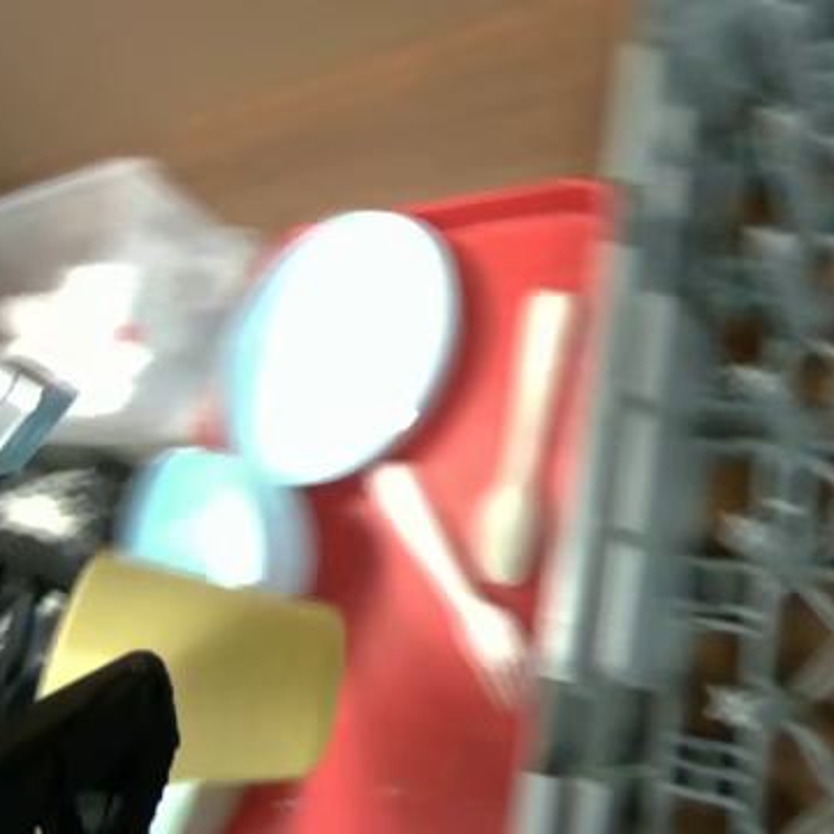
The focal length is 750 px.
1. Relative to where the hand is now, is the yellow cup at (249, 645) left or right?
Left.
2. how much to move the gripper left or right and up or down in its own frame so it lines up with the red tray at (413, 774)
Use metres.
Left by 0.059m, then down by 0.240m.
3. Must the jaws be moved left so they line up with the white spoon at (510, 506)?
Yes.
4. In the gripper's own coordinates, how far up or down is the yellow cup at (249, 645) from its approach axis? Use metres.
Down by 0.098m.
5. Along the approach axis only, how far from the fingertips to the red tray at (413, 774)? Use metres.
0.187m.
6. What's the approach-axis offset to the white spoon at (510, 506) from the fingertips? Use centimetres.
25.3cm.
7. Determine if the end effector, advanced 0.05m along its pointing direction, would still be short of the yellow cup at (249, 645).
Yes.
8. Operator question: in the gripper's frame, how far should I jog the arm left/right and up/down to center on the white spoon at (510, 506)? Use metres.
Left by 0.012m, then down by 0.127m.
